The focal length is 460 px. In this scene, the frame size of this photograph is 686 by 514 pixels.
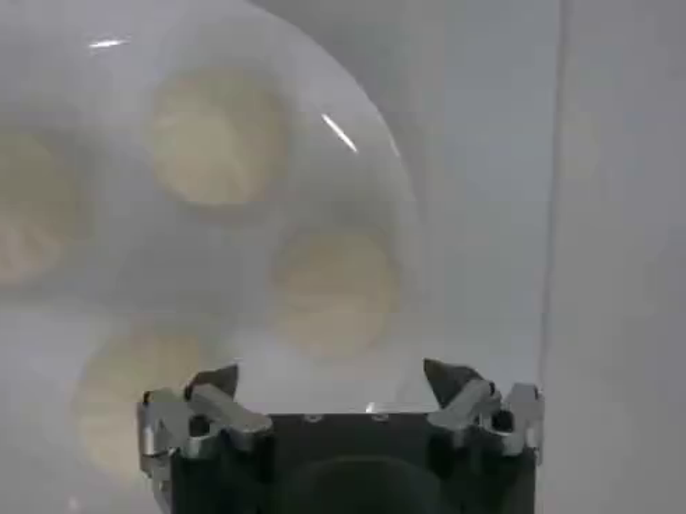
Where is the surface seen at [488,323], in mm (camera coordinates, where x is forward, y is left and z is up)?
(353, -110, -50)

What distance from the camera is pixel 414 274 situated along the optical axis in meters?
0.314

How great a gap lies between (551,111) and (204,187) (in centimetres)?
28.8

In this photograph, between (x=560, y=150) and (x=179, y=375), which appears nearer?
(x=179, y=375)

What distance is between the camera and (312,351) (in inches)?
11.52

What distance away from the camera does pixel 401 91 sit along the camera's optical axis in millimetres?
328

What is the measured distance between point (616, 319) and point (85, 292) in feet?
1.357

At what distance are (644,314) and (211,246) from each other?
15.07 inches

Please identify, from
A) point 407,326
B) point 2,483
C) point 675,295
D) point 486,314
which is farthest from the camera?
point 675,295

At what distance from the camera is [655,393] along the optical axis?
1.385 ft

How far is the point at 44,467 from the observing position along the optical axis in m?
0.231

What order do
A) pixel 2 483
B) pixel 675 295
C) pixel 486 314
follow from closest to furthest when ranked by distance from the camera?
pixel 2 483, pixel 486 314, pixel 675 295

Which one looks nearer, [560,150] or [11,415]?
[11,415]

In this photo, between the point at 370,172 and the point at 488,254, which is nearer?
the point at 370,172

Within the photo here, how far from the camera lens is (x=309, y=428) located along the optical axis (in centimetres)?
12.8

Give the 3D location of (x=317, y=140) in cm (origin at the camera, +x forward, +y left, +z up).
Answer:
(28.9, 1.6, 7.4)

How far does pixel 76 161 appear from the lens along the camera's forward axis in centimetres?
24.0

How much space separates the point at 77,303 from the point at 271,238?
0.117 m

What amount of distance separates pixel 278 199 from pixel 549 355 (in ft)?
0.822

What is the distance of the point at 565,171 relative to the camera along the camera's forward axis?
384mm

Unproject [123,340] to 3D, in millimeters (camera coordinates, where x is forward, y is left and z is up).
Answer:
(249, 125, -47)

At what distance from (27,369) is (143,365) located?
2.32 inches

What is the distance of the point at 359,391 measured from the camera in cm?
30.6
